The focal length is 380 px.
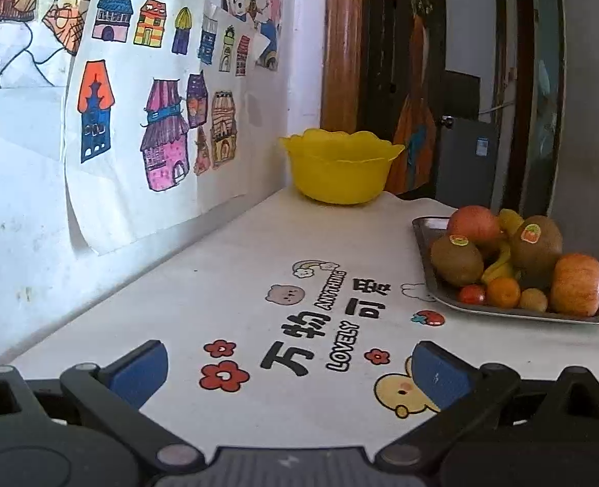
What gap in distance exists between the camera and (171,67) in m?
0.334

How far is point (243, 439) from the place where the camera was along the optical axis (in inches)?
6.86

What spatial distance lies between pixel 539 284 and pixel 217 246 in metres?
0.354

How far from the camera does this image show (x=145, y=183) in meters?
0.329

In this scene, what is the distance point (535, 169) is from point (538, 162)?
46mm

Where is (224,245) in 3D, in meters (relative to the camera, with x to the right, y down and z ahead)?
(-0.086, 0.003, 0.432)

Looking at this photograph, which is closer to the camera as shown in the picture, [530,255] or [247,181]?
[530,255]

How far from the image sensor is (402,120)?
1108 millimetres

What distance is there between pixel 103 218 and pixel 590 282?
1.399ft

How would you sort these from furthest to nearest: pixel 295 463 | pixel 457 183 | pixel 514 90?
1. pixel 514 90
2. pixel 457 183
3. pixel 295 463

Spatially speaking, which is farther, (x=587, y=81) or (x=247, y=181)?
(x=587, y=81)

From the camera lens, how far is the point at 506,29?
2.026m

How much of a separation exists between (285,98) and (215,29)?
1.087ft

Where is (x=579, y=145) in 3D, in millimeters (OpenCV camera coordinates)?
(1178, -415, 1252)

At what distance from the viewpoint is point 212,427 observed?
0.591 ft

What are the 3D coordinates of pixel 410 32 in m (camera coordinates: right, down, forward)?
(0.354, -0.669, 1.044)

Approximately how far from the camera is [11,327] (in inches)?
7.78

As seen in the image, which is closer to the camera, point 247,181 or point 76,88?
point 76,88

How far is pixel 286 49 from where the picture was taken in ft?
2.231

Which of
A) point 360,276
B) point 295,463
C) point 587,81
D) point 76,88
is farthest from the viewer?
point 587,81

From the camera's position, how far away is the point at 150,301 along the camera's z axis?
0.972 ft

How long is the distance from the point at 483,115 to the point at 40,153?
8.568ft

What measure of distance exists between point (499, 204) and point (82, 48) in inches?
103.67
